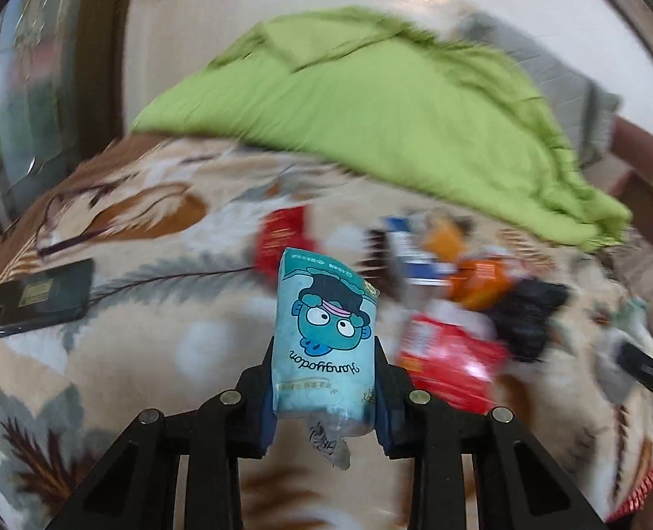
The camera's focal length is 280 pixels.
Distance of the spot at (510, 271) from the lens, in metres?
0.205m.
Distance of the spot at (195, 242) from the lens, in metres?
0.254m.
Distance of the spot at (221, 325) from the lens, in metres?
0.188m.
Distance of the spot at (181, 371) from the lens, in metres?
0.151m.
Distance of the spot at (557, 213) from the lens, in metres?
0.507m.
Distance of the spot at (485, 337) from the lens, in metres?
0.197m.
